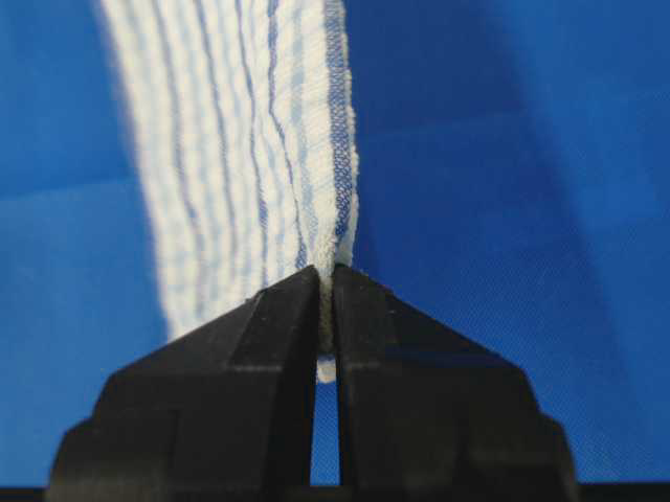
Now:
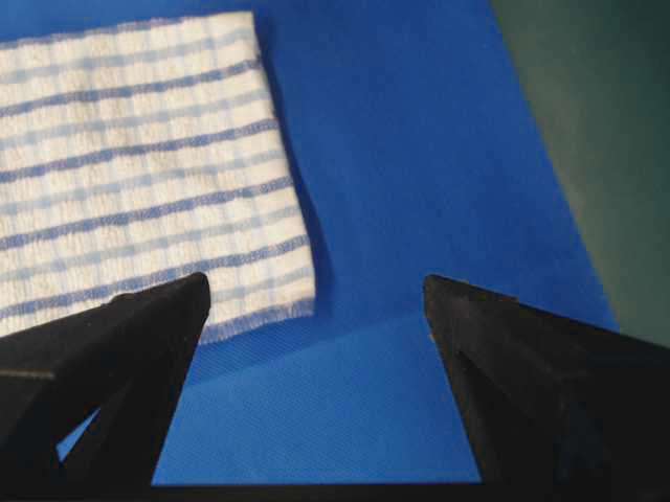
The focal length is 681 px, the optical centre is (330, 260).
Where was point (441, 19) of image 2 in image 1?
out of view
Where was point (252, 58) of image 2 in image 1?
out of view
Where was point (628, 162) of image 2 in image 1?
out of view
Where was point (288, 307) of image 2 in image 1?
out of view
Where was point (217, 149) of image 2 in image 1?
out of view
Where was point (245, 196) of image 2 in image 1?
out of view
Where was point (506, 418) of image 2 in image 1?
on the gripper
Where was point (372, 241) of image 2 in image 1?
out of view
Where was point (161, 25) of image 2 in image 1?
out of view
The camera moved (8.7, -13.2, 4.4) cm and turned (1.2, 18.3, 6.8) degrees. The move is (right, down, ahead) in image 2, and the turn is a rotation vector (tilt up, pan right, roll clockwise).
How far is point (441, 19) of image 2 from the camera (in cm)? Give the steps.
Same point in image 1: out of view, so can't triangulate
Depth by eye ≈ 33.8 cm
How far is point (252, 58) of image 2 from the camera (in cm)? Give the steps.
Same point in image 1: out of view, so can't triangulate
Depth by eye ≈ 30.7 cm
